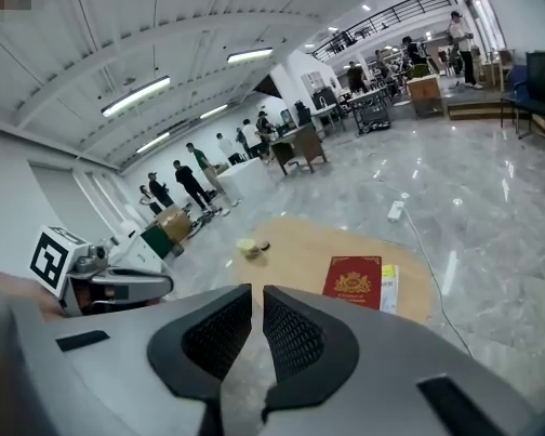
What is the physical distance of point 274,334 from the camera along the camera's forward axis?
0.307 feet

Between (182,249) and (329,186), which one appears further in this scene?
(182,249)

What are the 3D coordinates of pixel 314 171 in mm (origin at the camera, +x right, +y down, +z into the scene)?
(731, -798, 2744)

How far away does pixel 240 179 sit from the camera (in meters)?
3.196

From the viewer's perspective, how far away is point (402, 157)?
1726mm

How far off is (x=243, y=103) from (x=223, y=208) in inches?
159.23

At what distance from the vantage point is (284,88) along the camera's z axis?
4.174 meters

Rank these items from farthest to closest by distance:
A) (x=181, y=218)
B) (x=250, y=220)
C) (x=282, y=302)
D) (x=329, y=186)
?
(x=181, y=218) > (x=250, y=220) > (x=329, y=186) > (x=282, y=302)

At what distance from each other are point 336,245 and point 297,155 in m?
2.657

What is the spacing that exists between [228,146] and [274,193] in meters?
2.593

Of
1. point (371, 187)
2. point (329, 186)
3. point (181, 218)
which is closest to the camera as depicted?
point (371, 187)

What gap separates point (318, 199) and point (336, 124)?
11.218ft

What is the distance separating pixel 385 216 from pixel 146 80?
3731mm

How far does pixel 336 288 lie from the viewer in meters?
0.477

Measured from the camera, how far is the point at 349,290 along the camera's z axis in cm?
44.7

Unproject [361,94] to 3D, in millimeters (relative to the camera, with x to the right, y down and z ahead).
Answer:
(2073, -2710, 2895)

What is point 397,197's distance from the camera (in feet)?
4.321

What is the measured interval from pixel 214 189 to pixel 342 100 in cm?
464.9

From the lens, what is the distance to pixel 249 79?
4.106 meters

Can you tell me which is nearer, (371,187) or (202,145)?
(371,187)

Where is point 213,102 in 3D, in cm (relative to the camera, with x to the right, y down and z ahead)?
(-178.8, -359.5, 417.2)

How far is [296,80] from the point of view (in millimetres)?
3830

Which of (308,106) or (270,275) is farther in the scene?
(308,106)
